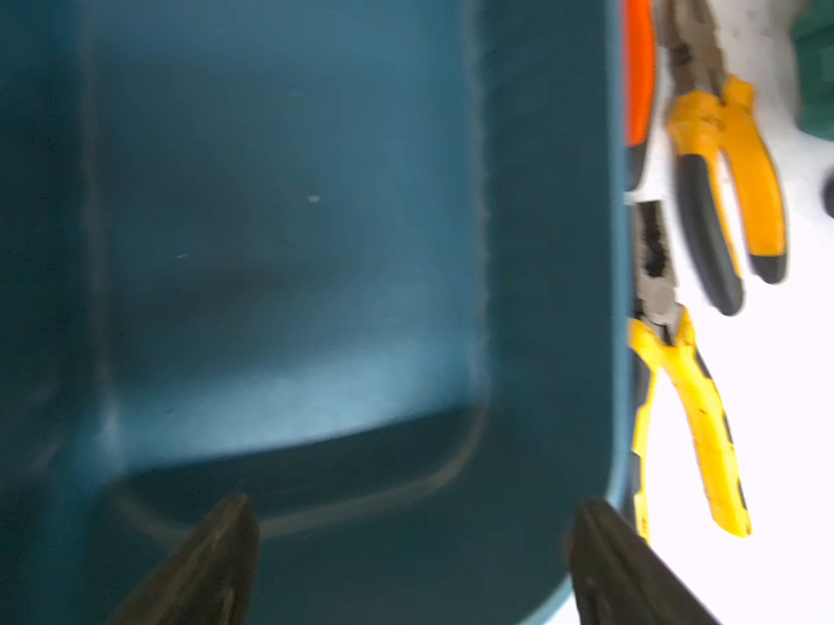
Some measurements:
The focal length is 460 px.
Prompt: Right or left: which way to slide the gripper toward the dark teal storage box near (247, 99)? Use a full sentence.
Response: To reach the dark teal storage box near (247, 99), the hand has to go left.

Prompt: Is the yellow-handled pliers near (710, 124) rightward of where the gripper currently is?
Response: Yes

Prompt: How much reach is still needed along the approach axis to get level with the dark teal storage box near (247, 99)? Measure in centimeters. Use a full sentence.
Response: Measured along the approach axis, the fingertips are short of the dark teal storage box near (247, 99) by 10.0 centimeters.

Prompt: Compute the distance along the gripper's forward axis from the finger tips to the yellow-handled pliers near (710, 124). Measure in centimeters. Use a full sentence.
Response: Along where the gripper points, the separation between its tips and the yellow-handled pliers near (710, 124) is 15.6 centimeters.

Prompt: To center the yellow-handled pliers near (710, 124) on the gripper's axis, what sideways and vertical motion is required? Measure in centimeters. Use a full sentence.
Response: Aligning the claw with the yellow-handled pliers near (710, 124) in gripper coordinates takes 13.9 centimeters to the right and 4.5 centimeters up.

